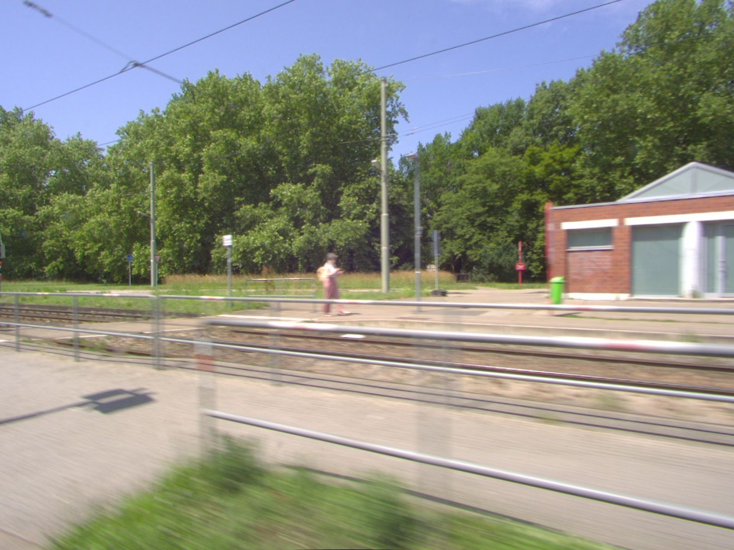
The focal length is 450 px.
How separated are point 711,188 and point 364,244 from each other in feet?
96.5

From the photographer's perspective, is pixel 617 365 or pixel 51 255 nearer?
pixel 617 365

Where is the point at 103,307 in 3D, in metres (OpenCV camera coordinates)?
(-10.72, 1.28, 17.78)

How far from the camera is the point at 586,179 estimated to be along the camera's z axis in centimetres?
3765

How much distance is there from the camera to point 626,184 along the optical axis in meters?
36.2

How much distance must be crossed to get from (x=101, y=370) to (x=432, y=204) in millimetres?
59485

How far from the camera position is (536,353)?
24.7ft

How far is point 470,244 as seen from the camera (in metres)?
44.7

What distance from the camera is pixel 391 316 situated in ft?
40.1

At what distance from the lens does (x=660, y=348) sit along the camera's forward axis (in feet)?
26.1

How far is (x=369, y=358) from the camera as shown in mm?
7362

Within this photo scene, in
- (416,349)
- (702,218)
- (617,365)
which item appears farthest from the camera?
(702,218)

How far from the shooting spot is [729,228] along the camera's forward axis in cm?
1491

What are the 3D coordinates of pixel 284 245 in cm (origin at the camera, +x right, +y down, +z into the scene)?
(-765, -260, 4123)

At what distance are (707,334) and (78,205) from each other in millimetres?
61199

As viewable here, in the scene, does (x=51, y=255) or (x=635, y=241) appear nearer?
(x=635, y=241)

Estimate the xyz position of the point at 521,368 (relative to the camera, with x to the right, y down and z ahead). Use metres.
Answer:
(2.33, 1.36, 6.90)

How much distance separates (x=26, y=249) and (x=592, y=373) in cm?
7679

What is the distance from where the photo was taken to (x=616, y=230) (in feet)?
52.9

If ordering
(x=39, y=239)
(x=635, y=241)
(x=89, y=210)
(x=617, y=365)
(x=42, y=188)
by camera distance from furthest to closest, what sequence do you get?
(x=42, y=188), (x=39, y=239), (x=89, y=210), (x=635, y=241), (x=617, y=365)

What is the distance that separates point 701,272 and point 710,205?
2.06 meters

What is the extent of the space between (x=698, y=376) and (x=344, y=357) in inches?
199

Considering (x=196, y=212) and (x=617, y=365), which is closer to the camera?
(x=617, y=365)
